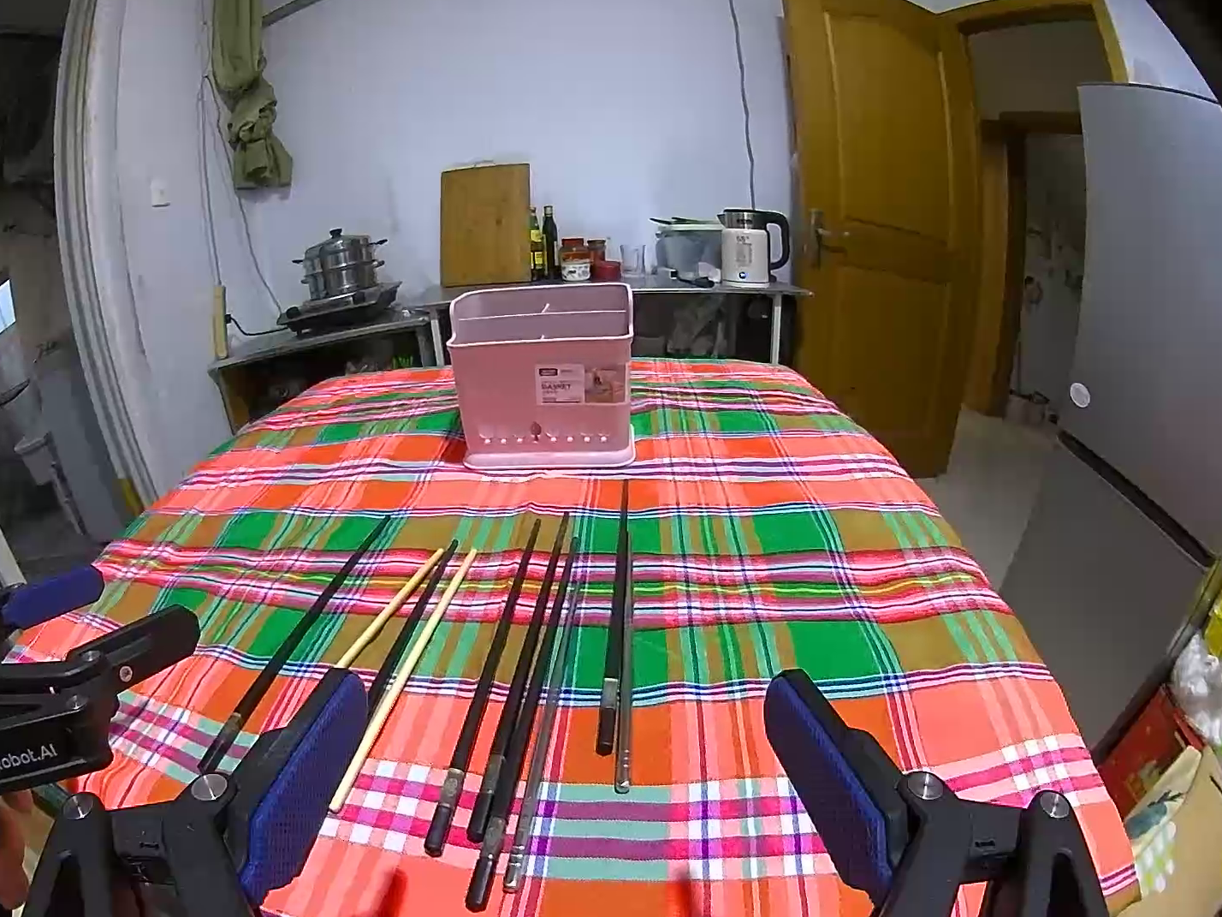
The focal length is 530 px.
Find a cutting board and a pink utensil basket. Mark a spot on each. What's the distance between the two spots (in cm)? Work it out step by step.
Cutting board: at (485, 203), depth ≈ 154.6 cm
Pink utensil basket: at (537, 358), depth ≈ 39.5 cm
Offset across the image ≈ 102.6 cm
Depth offset = 154.6 − 39.5 = 115.1 cm
Distance = √(offset across the image² + depth offset²) = √(102.6² + 115.1²) = 154.2 cm
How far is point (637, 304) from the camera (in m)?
1.703
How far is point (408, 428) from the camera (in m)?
0.527
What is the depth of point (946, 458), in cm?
180.5
